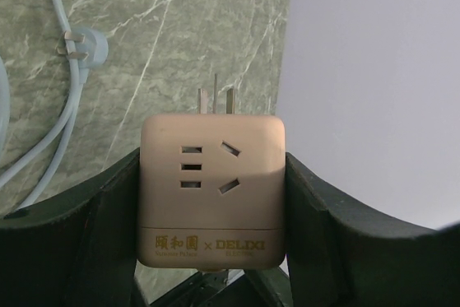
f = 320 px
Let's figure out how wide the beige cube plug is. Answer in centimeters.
5.2
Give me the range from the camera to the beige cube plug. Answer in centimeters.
11.6
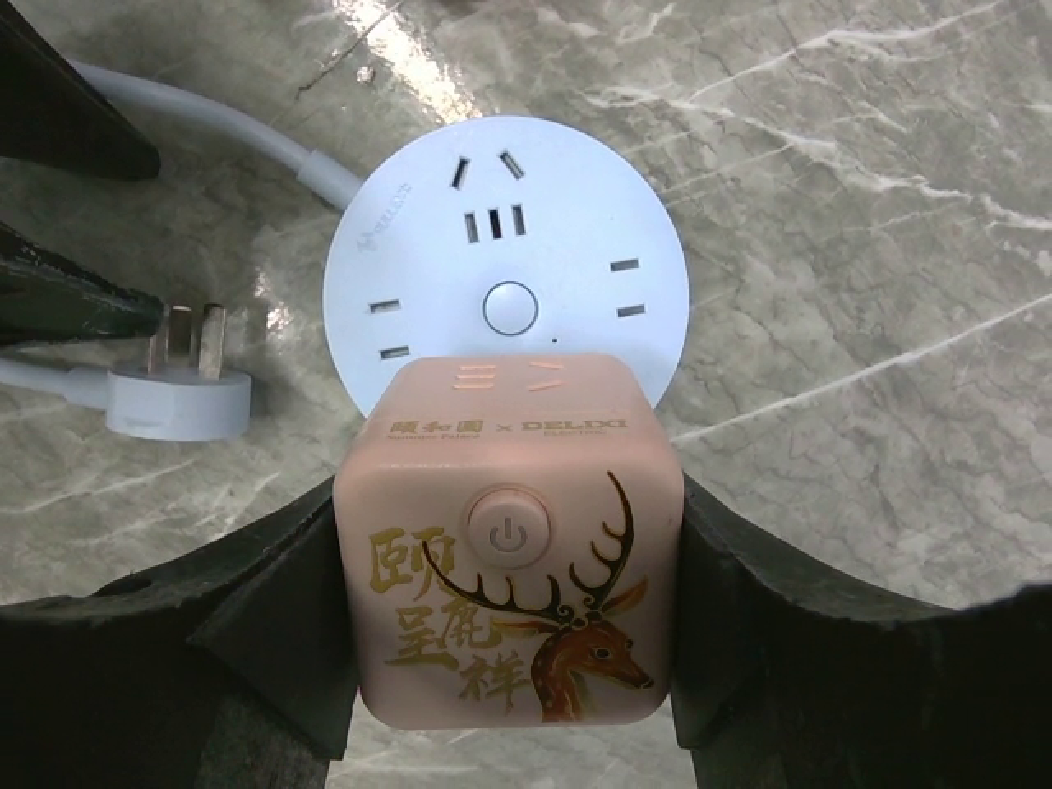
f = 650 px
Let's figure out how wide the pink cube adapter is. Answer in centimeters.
5.4
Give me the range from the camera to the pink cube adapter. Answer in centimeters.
10.2
